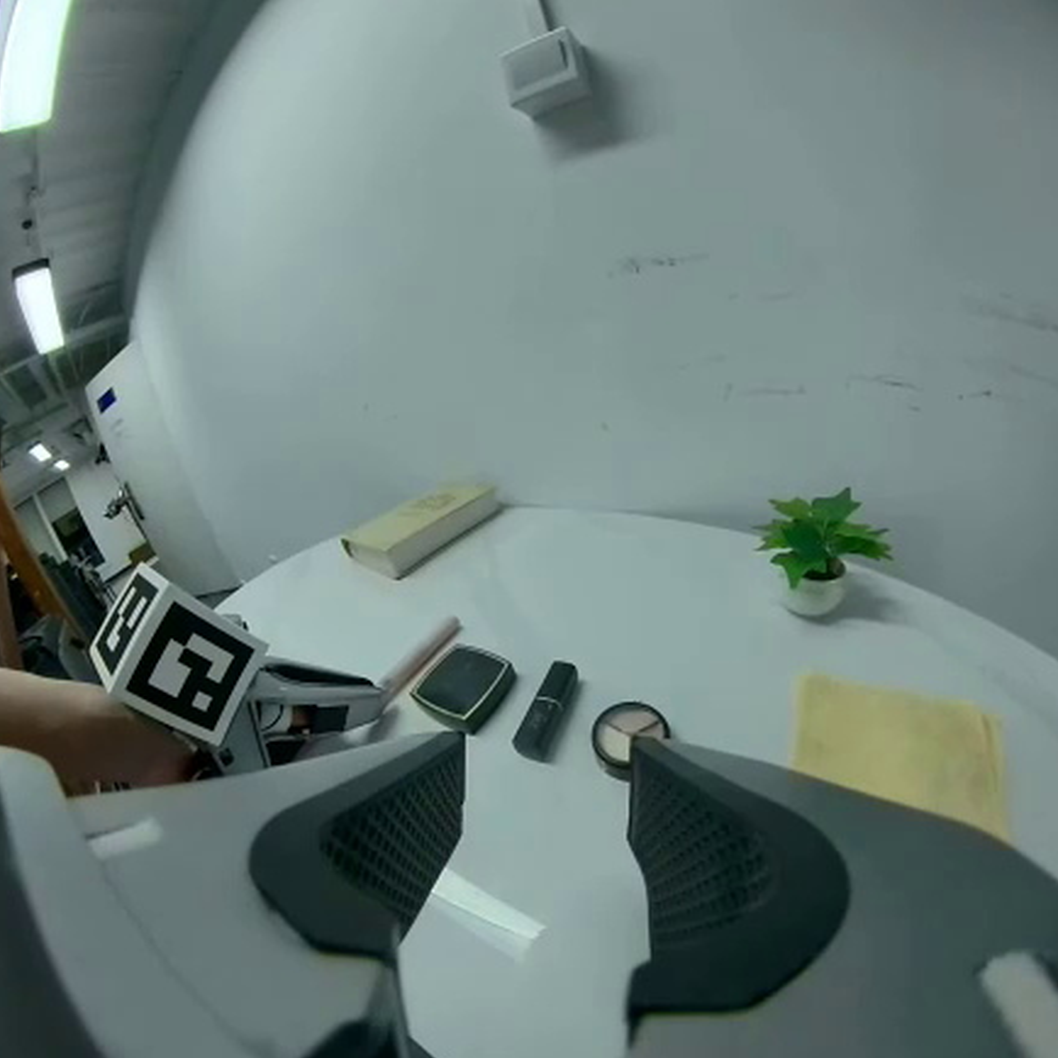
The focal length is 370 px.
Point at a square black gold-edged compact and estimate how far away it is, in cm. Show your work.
Pixel: (464, 688)
Edges: (438, 718), (490, 653)
Size in pixels = sqrt((490 - 438)**2 + (718 - 653)**2) = 83 px
Physical size ~ 6.6 cm
Depth = focal length * physical size / size in pixels = 370 * 6.6 / 83 = 29.4 cm
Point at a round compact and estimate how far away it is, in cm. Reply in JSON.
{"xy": [627, 722], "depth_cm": 22.9}
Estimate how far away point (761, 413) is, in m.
0.37
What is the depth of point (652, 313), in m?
0.37
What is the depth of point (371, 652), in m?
0.36
